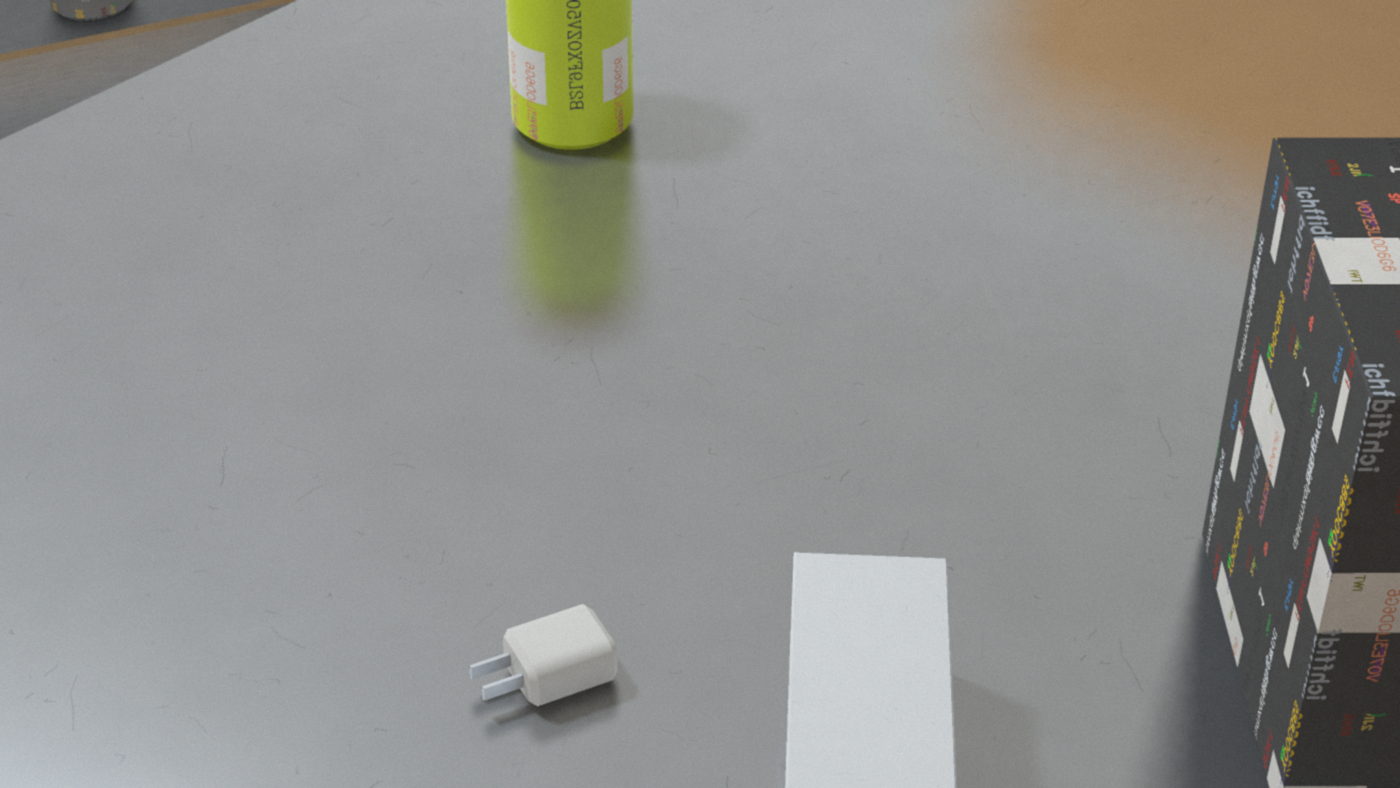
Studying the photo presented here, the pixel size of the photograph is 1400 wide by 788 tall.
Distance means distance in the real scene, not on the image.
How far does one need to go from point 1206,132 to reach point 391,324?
0.45 metres

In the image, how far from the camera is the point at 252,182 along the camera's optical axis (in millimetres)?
1223

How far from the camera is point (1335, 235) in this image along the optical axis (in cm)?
84.0

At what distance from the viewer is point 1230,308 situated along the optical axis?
1.14 meters

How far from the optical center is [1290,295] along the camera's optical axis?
867mm

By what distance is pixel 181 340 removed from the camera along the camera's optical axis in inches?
43.98

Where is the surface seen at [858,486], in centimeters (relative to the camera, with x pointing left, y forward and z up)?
(-6.8, 103.7, -4.0)

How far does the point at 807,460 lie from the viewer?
3.447 ft

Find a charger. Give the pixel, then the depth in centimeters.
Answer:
(552, 657), 92.3 centimeters

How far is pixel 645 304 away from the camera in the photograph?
3.746 ft

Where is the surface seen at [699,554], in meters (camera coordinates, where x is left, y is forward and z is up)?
(0.000, 1.002, -0.067)

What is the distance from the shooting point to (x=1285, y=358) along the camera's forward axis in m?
0.87

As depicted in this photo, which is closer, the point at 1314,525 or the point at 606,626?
the point at 1314,525

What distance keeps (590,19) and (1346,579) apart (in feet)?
1.75

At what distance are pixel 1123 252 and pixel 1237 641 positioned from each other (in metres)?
0.28

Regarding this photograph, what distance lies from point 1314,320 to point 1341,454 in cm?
5.7

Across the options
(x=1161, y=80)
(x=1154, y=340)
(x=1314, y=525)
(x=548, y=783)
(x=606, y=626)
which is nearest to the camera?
(x=1314, y=525)

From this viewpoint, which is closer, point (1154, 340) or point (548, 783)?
point (548, 783)
